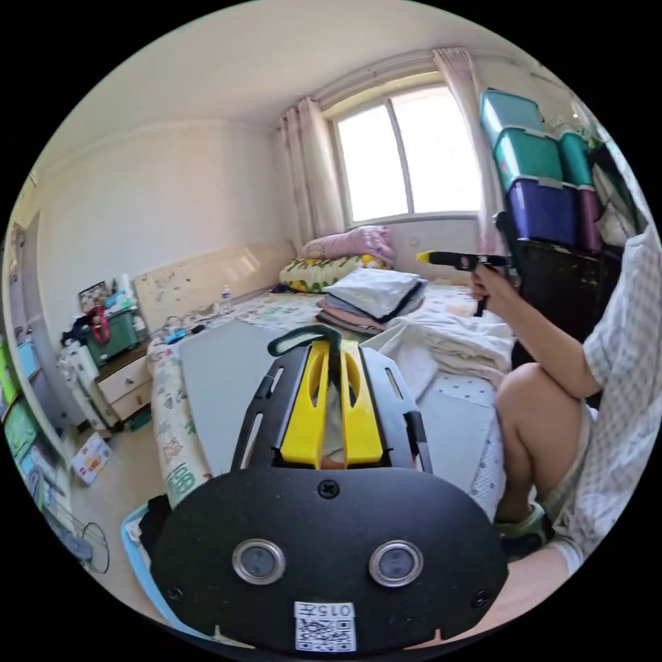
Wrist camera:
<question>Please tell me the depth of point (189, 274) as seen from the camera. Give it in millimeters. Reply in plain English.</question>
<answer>The distance from the camera to point (189, 274) is 1574 mm.</answer>
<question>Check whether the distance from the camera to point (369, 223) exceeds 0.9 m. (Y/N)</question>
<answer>Y.</answer>
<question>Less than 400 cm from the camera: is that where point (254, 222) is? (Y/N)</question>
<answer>Y.</answer>
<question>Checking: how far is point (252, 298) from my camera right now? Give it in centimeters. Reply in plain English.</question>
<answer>Seen from the camera, point (252, 298) lies at a depth of 194.0 cm.</answer>
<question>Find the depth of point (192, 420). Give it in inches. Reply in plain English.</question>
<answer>The camera is separated from point (192, 420) by 17.1 in.</answer>
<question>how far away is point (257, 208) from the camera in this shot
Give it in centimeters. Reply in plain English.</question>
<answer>Along the camera's viewing axis, point (257, 208) is 200.8 cm out.</answer>
